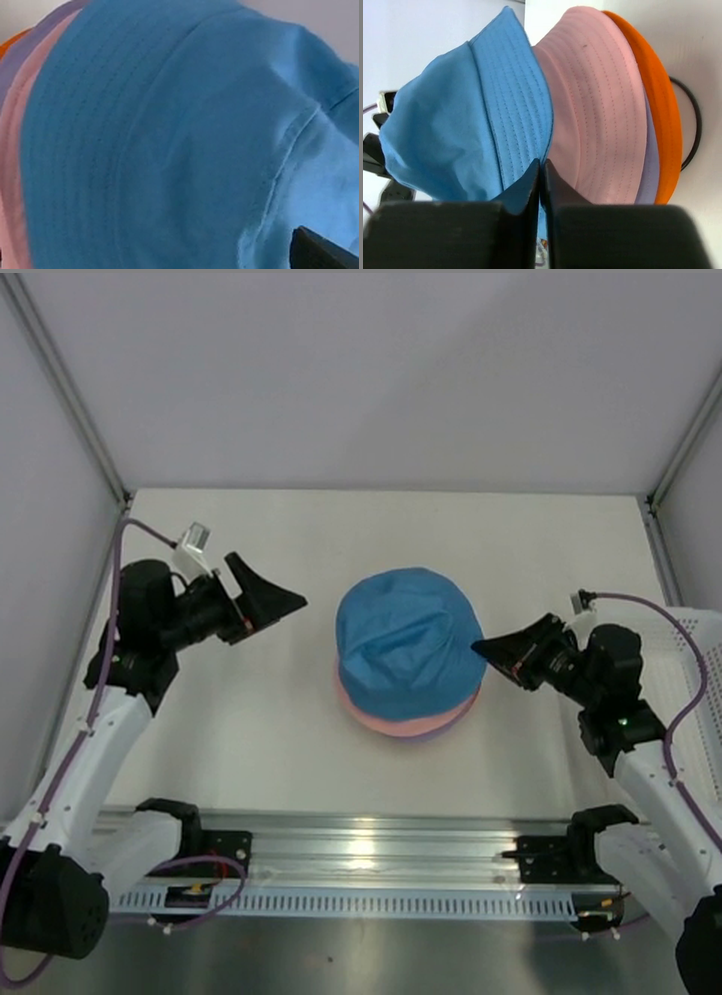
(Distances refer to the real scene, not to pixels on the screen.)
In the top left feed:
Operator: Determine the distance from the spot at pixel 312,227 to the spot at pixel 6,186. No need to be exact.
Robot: They're about 6 in apart.
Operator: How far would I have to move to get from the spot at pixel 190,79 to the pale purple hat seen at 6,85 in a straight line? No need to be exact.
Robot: The distance is about 4 in.
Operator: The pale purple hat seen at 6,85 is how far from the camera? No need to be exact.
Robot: Looks like 10 in.
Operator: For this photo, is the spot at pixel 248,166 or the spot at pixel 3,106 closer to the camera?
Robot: It looks like the spot at pixel 248,166 is nearer.
